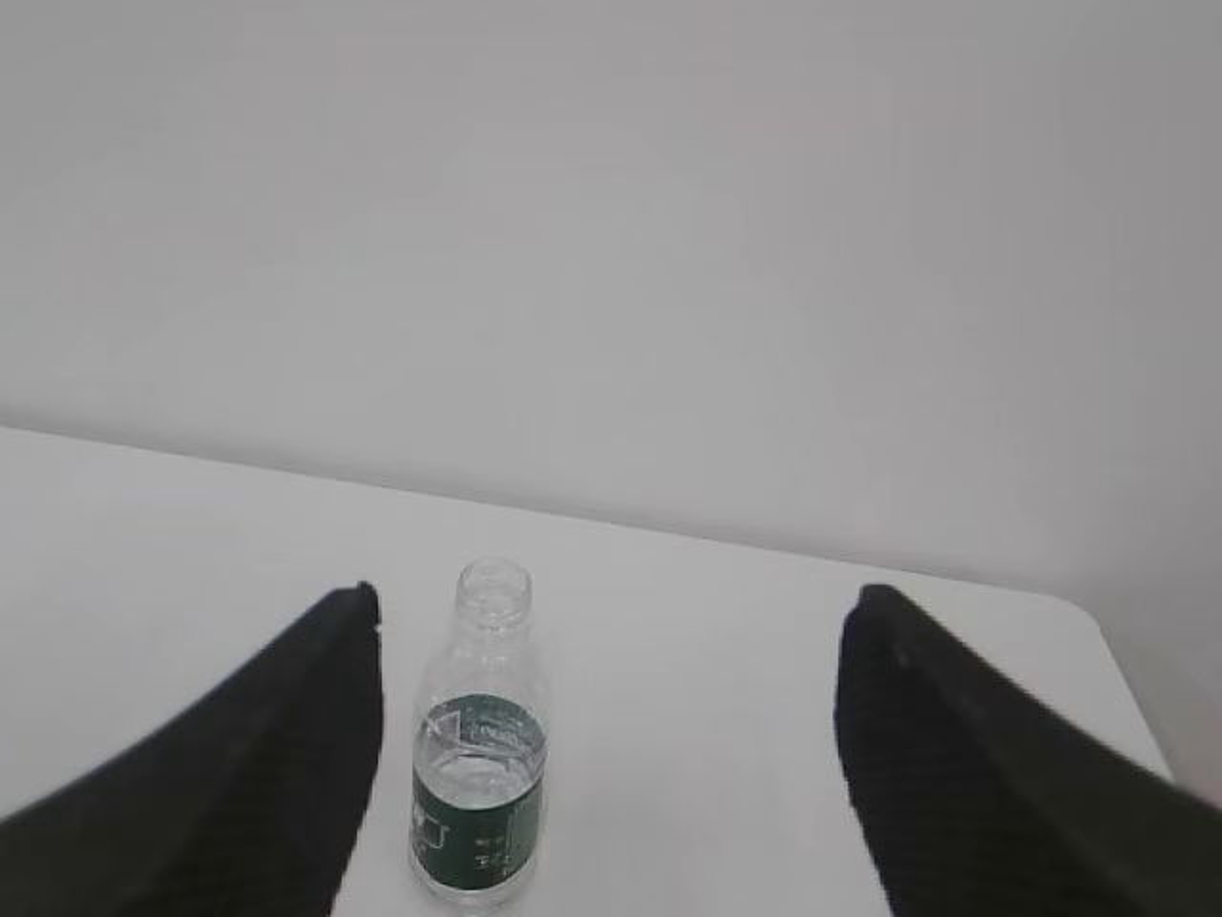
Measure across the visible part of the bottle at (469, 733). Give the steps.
Actual size ≈ 5.4 cm
Edge pixels: (414, 731), (544, 738)
Apparent size = sqrt((544 - 414)^2 + (738 - 731)^2) = 130 px
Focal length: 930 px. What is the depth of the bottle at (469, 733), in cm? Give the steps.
Depth = focal length * actual size / apparent size = 930 * 5.4 / 130 = 38.6 cm
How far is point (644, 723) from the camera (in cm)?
53.1
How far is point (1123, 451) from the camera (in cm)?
62.6
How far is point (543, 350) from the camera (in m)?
0.634
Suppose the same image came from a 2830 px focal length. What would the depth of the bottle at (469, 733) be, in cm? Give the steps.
Depth = focal length * actual size / apparent size = 2830 * 5.4 / 130 = 117.6 cm
